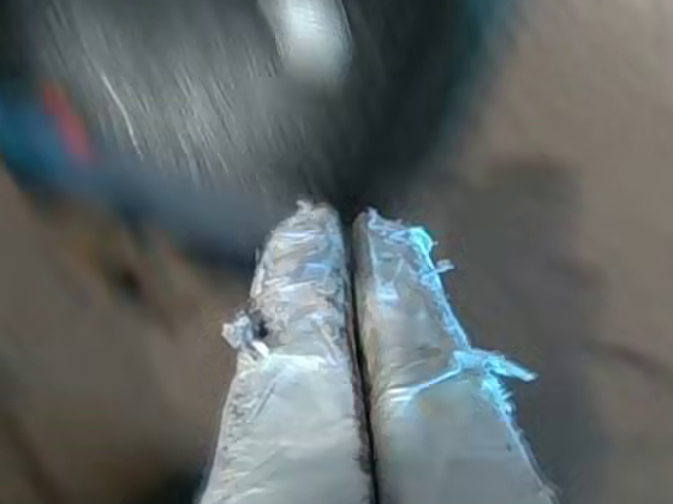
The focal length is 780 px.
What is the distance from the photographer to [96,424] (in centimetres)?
65.4

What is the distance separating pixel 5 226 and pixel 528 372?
1.387ft

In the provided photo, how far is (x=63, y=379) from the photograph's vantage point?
25.64 inches

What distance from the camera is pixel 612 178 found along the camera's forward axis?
18.40 inches

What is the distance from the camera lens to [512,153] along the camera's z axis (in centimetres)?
48.1

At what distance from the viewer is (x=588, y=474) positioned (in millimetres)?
525

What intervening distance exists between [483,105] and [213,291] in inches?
9.43

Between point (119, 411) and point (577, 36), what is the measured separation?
449 millimetres

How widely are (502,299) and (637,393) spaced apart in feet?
0.33

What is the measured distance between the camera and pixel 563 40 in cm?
45.6

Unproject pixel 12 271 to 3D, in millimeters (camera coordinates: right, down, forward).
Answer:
(-272, 17, 635)

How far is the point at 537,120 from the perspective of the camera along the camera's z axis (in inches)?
18.59

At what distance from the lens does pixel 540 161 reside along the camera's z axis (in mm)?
477

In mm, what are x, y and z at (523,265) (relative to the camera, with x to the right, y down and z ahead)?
(116, 9, 499)

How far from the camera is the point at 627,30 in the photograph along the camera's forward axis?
1.456 ft

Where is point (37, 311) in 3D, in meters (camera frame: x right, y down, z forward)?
(-0.252, 0.050, 0.638)
